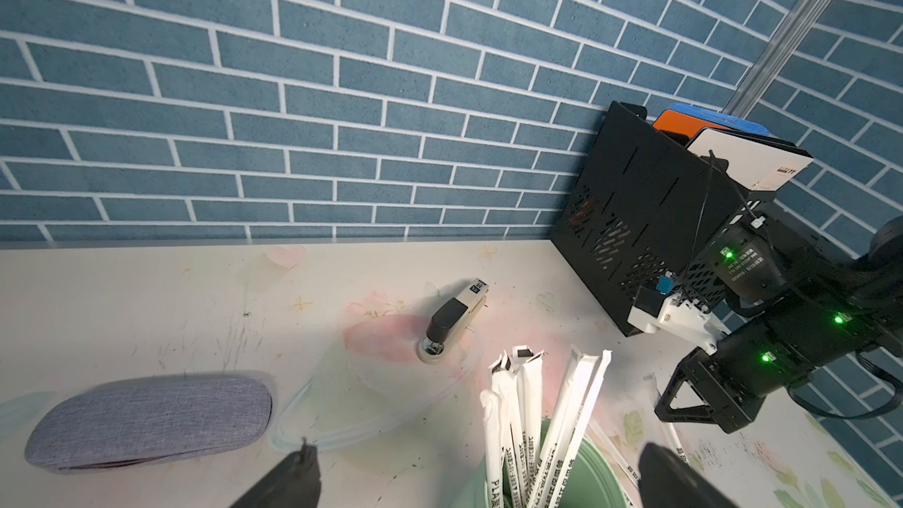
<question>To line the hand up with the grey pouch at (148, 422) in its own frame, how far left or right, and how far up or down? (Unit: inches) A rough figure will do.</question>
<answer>11 left / 6 down</answer>
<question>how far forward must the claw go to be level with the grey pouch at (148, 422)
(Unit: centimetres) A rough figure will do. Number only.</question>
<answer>14</answer>
